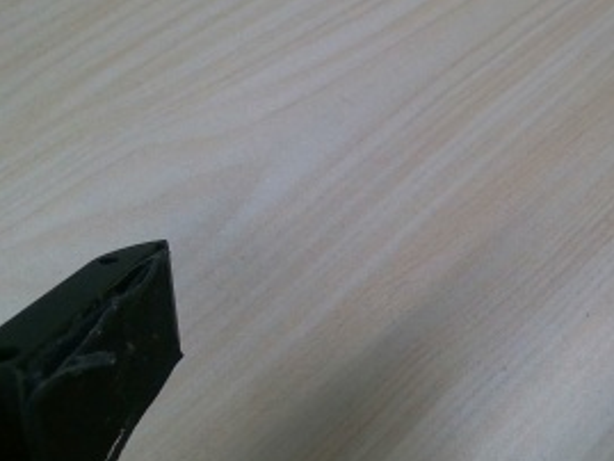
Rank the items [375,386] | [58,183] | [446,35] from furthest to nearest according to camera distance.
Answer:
1. [446,35]
2. [58,183]
3. [375,386]

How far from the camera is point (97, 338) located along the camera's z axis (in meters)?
0.071

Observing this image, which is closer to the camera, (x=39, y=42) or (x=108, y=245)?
(x=108, y=245)

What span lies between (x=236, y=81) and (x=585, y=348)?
14.7cm

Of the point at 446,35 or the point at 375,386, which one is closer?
the point at 375,386

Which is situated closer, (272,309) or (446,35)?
(272,309)

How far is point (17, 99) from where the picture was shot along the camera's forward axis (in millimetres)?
174

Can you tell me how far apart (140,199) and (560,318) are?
0.139 m

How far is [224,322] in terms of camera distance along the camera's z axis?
0.150 m

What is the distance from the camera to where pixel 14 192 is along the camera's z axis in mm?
163

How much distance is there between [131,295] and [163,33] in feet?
0.444

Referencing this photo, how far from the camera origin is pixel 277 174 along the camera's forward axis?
0.166 m

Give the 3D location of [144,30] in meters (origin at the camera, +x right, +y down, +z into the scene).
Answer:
(-0.057, -0.071, 0.185)

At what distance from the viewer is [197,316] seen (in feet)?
0.494

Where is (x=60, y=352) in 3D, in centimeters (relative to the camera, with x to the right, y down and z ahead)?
(-3.1, 1.5, 6.7)

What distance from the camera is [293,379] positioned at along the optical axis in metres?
0.144

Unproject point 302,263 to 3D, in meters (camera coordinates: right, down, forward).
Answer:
(-0.001, 0.010, 0.156)

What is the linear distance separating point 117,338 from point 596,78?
0.192 m

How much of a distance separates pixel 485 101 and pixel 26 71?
159 mm

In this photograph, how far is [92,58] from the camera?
0.180m

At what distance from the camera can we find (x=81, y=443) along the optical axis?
0.070 m

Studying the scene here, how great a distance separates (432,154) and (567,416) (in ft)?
0.311

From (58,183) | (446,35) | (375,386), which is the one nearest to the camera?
(375,386)
